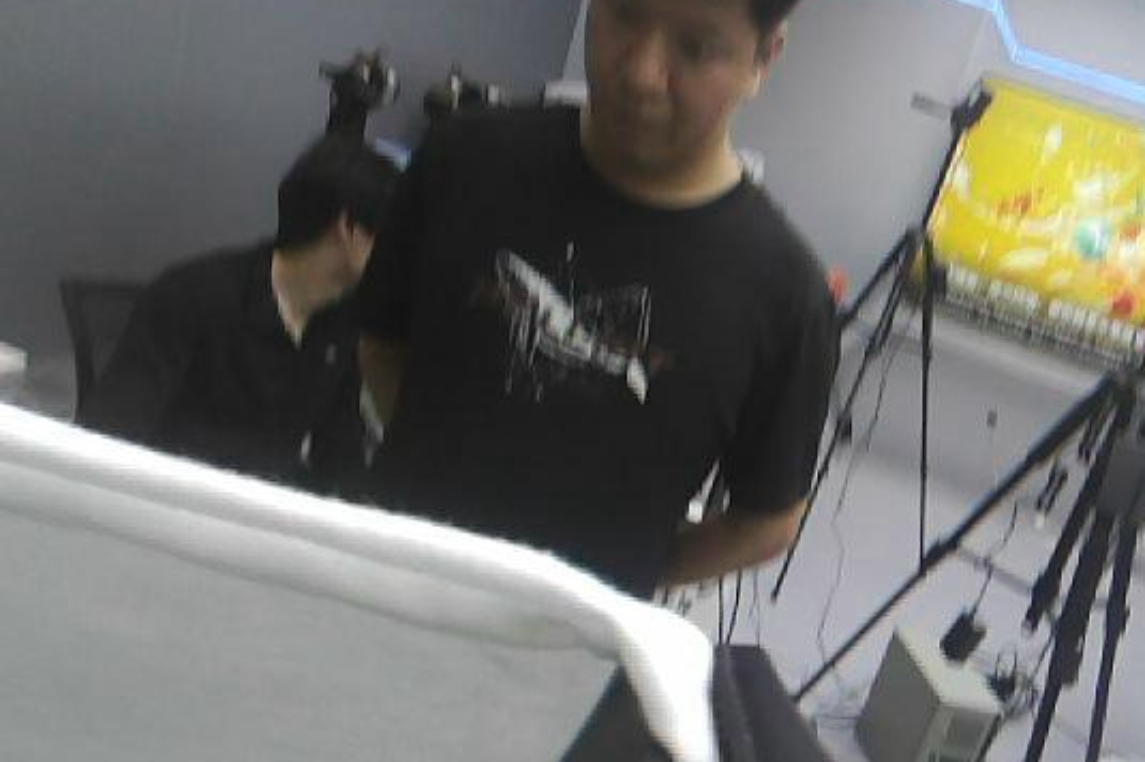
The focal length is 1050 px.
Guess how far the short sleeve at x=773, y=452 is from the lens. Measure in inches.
Approx. 38.2 inches
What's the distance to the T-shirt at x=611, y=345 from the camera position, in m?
Approx. 0.892 metres
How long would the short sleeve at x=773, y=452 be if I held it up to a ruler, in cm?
Approx. 22.1 centimetres
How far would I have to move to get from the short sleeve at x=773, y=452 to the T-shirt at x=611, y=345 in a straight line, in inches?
Approx. 7.4 inches
